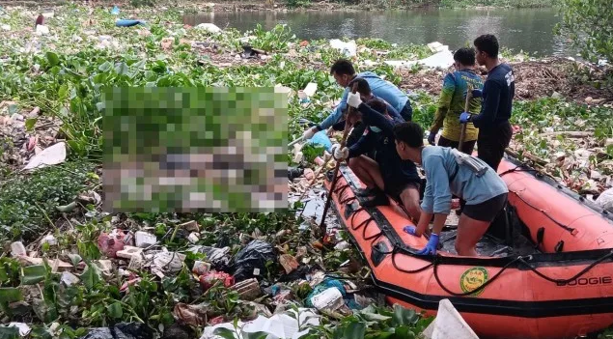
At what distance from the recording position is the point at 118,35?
1327cm

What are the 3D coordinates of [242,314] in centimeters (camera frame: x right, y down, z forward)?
(-39, 88, 383)

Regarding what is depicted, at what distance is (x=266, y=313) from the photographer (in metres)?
3.85

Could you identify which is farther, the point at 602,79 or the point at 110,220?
the point at 602,79

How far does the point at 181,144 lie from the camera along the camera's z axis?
478cm

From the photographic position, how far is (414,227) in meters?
4.35

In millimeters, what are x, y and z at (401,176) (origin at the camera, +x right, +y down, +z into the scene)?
(708, 50, 4697)

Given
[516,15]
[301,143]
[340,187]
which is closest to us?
[340,187]

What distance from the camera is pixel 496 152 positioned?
188 inches

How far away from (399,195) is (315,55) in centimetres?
792

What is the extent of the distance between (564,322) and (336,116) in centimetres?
256

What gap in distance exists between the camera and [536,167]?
19.4 ft

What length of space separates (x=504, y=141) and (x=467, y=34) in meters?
17.0

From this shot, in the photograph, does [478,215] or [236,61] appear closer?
[478,215]

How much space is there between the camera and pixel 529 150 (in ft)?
21.3

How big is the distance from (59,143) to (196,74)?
2667mm

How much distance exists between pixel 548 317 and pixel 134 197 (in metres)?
3.02

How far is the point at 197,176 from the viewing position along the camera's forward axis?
15.6ft

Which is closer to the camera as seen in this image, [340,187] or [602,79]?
[340,187]

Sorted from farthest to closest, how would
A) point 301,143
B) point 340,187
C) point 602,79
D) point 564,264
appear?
point 602,79 > point 301,143 > point 340,187 > point 564,264

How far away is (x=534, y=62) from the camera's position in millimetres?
11653

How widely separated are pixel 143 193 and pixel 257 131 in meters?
0.98

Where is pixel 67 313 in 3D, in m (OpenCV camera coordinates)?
(-1.42, 0.85, 3.73)
